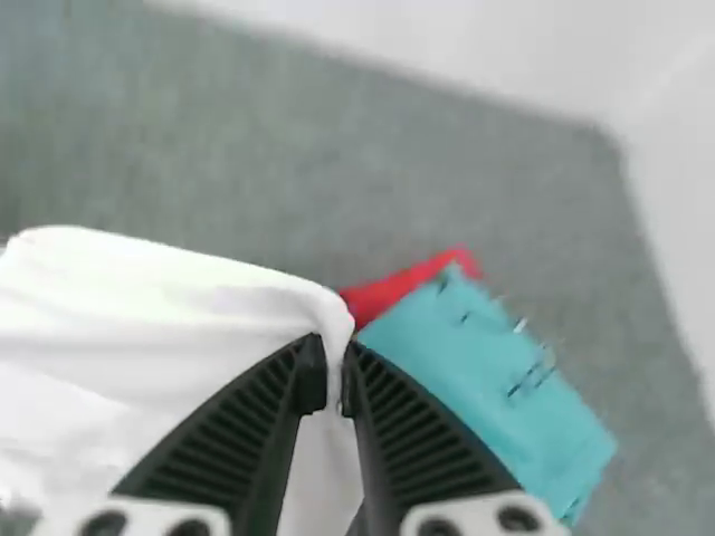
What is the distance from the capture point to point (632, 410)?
0.44m

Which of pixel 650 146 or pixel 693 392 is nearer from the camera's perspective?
pixel 693 392

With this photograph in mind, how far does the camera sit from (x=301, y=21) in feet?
1.56

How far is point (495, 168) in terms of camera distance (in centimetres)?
52.5

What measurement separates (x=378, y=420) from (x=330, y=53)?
1.546 feet

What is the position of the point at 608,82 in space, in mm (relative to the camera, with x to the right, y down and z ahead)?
(264, -205, 557)

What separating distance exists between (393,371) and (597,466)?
268 mm

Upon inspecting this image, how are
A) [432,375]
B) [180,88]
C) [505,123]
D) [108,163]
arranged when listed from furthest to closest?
[505,123] → [180,88] → [108,163] → [432,375]

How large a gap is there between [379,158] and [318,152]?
59 millimetres

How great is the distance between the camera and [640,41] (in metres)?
0.51

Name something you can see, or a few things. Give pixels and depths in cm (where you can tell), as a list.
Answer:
- white shirt (135, 303)
- teal folded shirt (492, 370): 32.6 cm

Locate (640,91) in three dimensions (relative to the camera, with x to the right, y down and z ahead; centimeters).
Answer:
(30.6, -19.9, 56.7)

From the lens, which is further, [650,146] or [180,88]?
[650,146]

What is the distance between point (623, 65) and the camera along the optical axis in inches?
21.15

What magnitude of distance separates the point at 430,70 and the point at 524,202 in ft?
0.56

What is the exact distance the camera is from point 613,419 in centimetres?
43.1

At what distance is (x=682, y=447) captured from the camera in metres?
0.44

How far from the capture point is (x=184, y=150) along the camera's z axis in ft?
1.30
